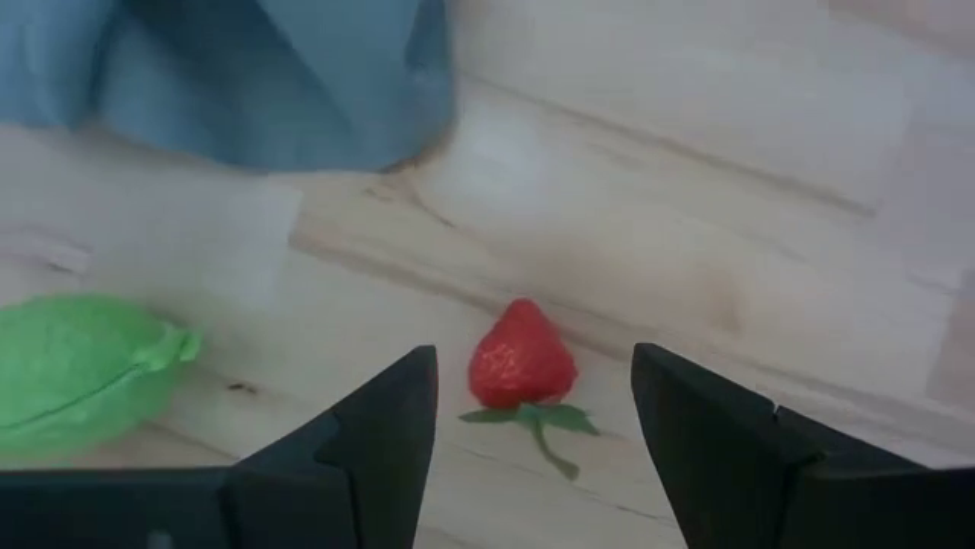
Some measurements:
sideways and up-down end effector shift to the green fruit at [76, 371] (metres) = left: 0.124; down: 0.016
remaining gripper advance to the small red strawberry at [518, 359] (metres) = 0.028
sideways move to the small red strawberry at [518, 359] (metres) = left: 0.002
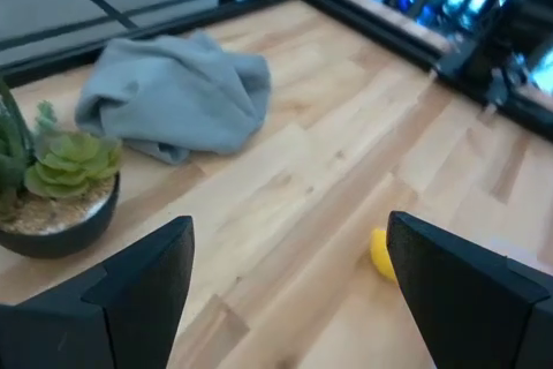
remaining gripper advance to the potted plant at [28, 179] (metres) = 0.138
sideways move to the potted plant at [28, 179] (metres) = left: 0.166
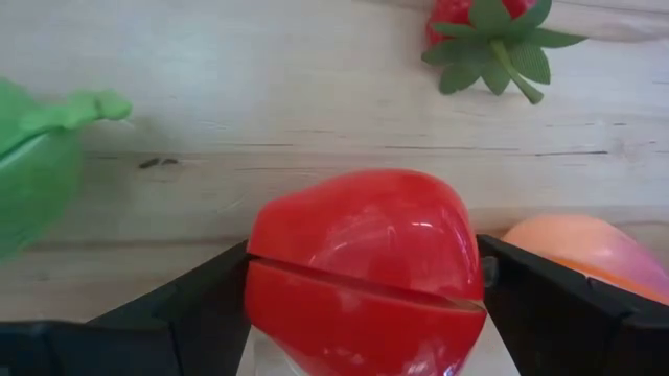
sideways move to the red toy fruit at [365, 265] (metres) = left: 0.004
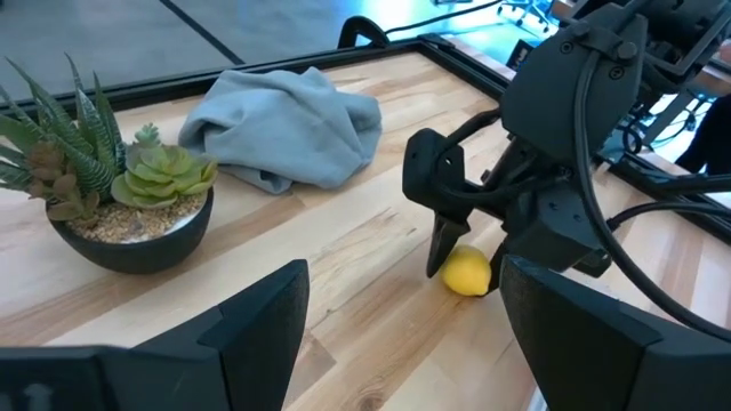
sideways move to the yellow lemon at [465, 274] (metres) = right: 0.075
